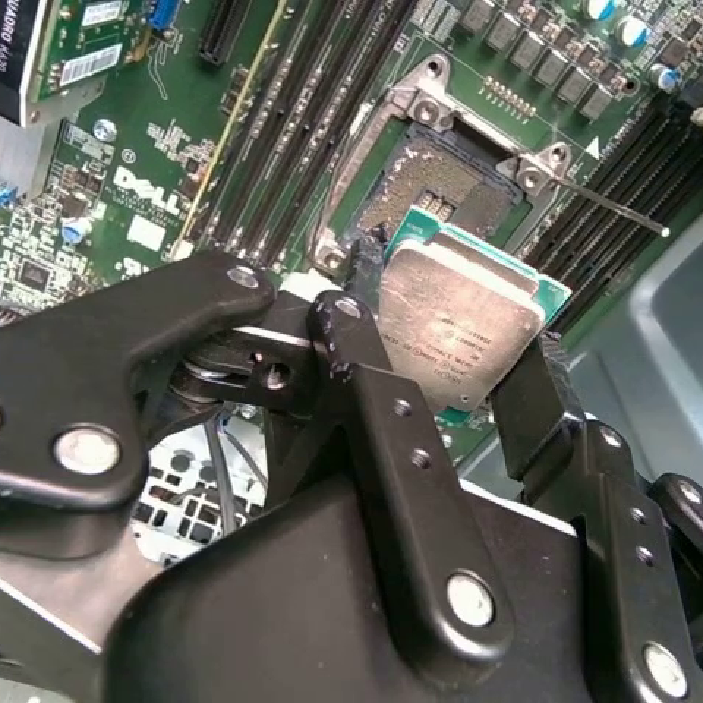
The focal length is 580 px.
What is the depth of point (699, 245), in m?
0.233
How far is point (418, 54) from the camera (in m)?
0.199
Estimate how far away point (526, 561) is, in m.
0.083
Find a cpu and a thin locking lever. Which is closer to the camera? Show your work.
Cpu: pixel (462, 331), depth ≈ 14.4 cm
Thin locking lever: pixel (617, 204), depth ≈ 22.5 cm
Comparison: 14.4 < 22.5
Closer to the camera: cpu
